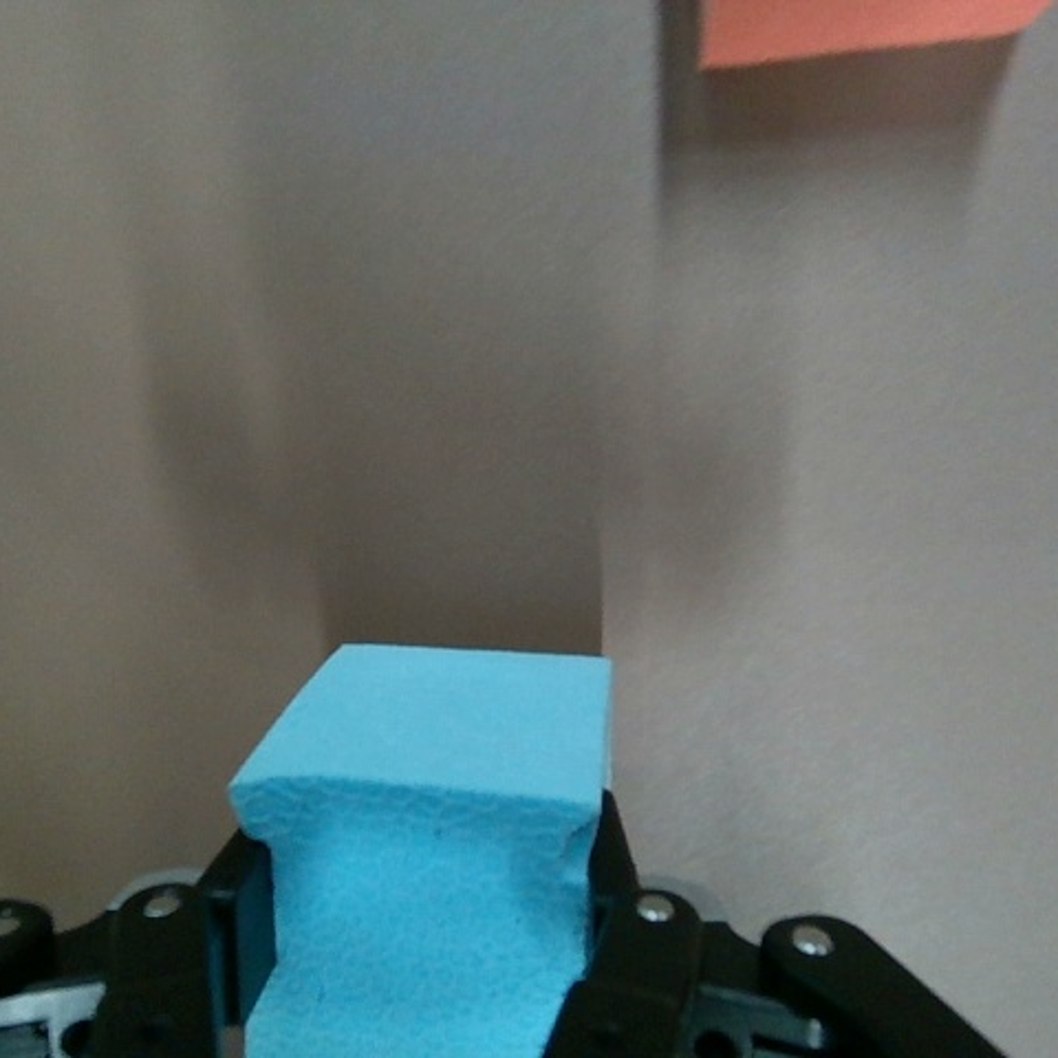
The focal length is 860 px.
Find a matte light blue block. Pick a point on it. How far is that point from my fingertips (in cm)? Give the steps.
Where the fingertips would meet: at (438, 861), depth ≈ 16.4 cm
Matte light blue block: at (424, 792), depth ≈ 12.2 cm
Forward = object depth - fingertip depth = 12.2 - 16.4 = -4.2 cm
Right of the fingertips ≈ 0.1 cm
Down from the fingertips ≈ -2.6 cm
Straight-line distance = √(forward² + right² + down²) = √((-4.2)² + 0.1² + (-2.6)²) = 4.9 cm
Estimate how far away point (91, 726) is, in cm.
22.7
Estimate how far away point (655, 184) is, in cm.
17.8
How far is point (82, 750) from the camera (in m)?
0.229
